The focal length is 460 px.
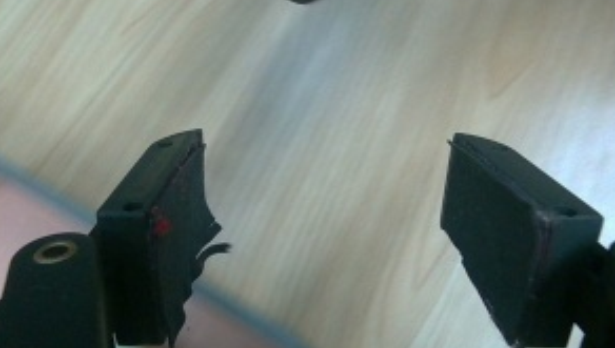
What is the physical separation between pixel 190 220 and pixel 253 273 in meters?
0.146

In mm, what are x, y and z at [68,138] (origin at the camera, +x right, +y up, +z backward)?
(-145, 22, -268)

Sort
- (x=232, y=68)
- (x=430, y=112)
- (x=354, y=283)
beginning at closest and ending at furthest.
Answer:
(x=354, y=283), (x=430, y=112), (x=232, y=68)

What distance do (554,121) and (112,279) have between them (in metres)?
0.233

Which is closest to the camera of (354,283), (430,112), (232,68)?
(354,283)

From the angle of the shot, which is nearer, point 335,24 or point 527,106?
point 527,106

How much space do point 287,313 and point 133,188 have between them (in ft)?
0.524

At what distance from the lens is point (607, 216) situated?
221 millimetres

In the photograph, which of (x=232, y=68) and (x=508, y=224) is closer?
(x=508, y=224)

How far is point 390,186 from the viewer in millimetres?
237

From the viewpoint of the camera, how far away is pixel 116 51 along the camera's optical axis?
28.4cm

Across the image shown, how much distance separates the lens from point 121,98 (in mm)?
273

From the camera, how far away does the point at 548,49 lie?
25.1 centimetres

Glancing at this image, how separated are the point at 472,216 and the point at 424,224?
0.452 feet

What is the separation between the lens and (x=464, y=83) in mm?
250

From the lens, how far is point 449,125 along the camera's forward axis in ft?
0.800

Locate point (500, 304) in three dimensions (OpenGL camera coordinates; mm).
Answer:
(35, -23, -85)

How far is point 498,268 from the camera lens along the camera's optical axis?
8.6 cm

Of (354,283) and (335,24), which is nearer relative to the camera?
(354,283)

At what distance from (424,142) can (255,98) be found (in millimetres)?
97

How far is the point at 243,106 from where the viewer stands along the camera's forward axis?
0.856ft

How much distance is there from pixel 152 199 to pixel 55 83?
256 millimetres

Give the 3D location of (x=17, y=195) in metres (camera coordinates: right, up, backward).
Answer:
(-0.169, -0.012, -0.256)
